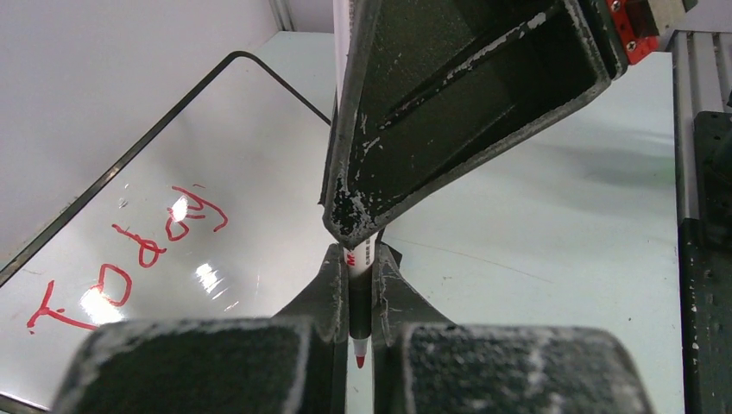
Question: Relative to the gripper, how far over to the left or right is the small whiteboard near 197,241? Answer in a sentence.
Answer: Seen from the wrist camera, the small whiteboard near 197,241 is offset from the fingertips by 11.8 centimeters left.

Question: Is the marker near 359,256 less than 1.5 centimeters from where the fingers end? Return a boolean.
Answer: False

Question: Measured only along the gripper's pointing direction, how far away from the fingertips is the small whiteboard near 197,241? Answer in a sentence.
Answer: Projected onto the approach axis, the distance from the fingertips to the small whiteboard near 197,241 comes to 6.7 centimeters.

